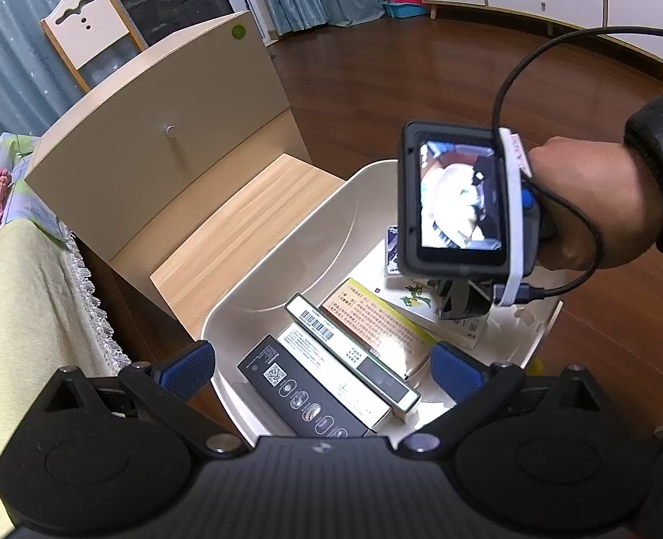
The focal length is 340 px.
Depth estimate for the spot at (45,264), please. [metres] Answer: About 0.464 meters
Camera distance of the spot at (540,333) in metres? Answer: About 0.209 meters
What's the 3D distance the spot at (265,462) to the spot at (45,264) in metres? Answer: About 0.667 meters
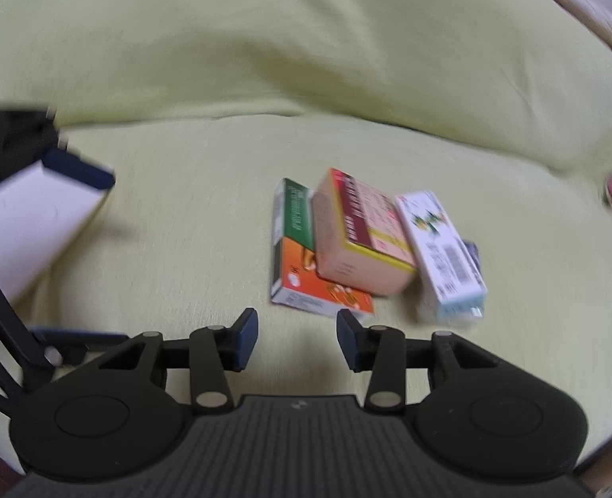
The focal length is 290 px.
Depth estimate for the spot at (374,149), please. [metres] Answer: About 0.436 meters
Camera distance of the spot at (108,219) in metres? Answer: About 0.243 meters
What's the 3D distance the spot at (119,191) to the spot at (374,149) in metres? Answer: About 0.365 meters
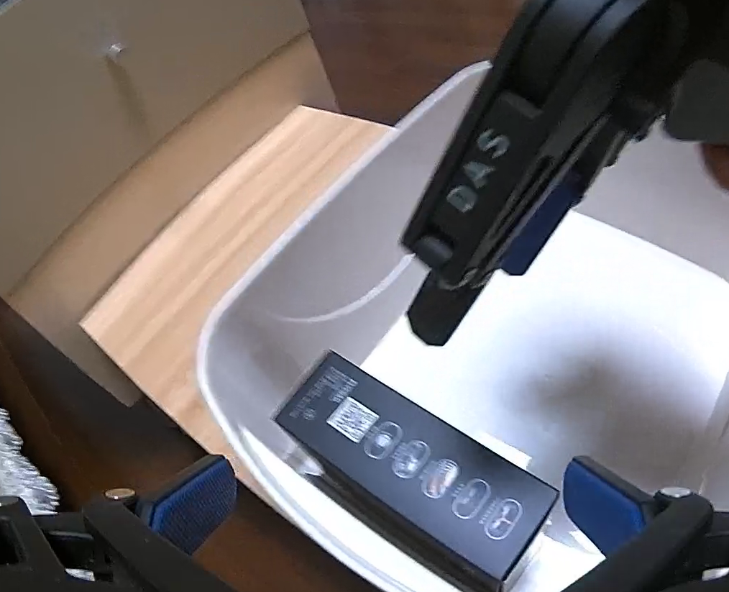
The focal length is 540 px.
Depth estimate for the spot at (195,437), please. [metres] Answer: About 0.335 meters
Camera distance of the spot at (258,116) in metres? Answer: About 0.518 meters
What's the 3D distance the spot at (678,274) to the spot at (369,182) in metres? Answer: About 0.215 meters
